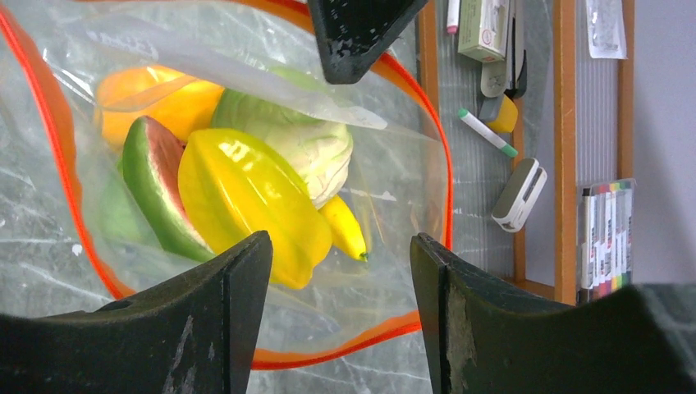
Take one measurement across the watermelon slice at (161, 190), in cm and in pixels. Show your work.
Real size ≈ 7.7 cm
Opposite edges: (141, 117), (179, 254)
Size in pixels = √((179 − 141)² + (254 − 117)²) = 142 px
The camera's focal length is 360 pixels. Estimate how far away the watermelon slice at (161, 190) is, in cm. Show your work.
Distance from the camera = focal length × real size / size in pixels = 360 × 7.7 / 142 = 19.5 cm
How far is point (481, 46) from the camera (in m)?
0.419
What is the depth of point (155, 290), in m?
0.087
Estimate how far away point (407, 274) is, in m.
0.445
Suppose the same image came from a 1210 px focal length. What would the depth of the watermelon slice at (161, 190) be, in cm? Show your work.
Distance from the camera = focal length × real size / size in pixels = 1210 × 7.7 / 142 = 65.6 cm
